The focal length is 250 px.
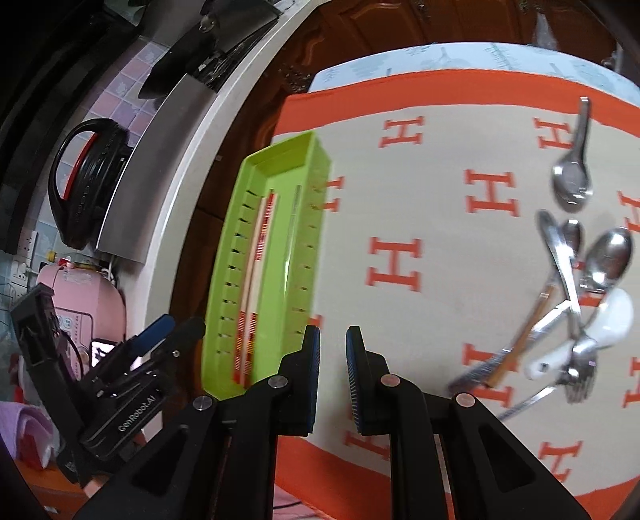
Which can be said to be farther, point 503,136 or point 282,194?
point 282,194

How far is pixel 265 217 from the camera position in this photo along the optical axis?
0.968 ft

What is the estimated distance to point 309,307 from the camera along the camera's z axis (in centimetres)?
23.5

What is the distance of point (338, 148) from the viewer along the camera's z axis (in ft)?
0.888

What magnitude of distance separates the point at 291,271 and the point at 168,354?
122 millimetres

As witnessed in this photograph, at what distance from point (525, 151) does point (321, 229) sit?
22.7cm

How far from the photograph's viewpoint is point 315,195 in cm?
24.2

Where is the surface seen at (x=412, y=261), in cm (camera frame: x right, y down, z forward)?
(6.8, -1.2, 19.8)

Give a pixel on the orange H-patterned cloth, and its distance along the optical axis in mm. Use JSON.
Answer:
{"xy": [440, 208], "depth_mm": 193}

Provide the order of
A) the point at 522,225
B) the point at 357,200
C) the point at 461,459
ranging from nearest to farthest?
1. the point at 461,459
2. the point at 522,225
3. the point at 357,200

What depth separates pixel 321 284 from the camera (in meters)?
0.240

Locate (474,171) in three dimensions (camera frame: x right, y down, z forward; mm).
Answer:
(130, -94, 181)

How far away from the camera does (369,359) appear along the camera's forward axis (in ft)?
0.318

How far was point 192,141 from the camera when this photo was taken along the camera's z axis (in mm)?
326

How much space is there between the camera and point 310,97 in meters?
0.310

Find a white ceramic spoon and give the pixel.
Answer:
(588,328)

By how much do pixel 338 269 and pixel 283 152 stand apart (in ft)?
0.539

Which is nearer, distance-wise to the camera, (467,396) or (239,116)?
(467,396)

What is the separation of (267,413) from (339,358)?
15.3 centimetres
